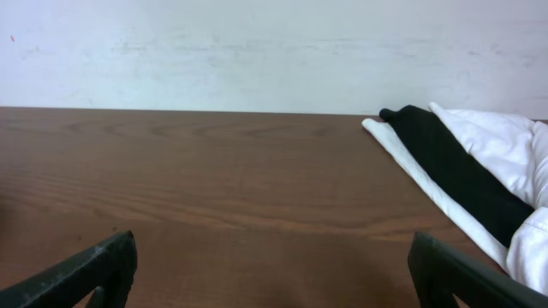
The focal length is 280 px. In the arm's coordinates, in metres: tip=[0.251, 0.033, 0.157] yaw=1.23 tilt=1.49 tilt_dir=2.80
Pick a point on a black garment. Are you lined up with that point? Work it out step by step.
Black garment: pixel (465, 180)
Where the gripper would land if it went straight down: below the picture
Gap right in the picture ≈ 0.246 m
Gap up in the picture ≈ 0.237 m
Picture right, in the arm's axes = (cos(yaw), sin(yaw)) = (cos(1.23), sin(1.23)) = (0.334, 0.942)
Picture up, in the arm's axes = (-sin(yaw), cos(yaw)) = (-0.942, 0.334)
Move = gap right * picture right + gap up * picture up = 0.246 * (0.334, 0.942) + 0.237 * (-0.942, 0.334) = (-0.141, 0.311) m
New position = tip + move = (0.251, 0.033) + (-0.141, 0.311) = (0.110, 0.344) m
Distance to move = sqrt((-0.141)^2 + 0.311^2) = 0.341 m
Lined up (within 0.02 m)? 0.341 >= 0.02, so no
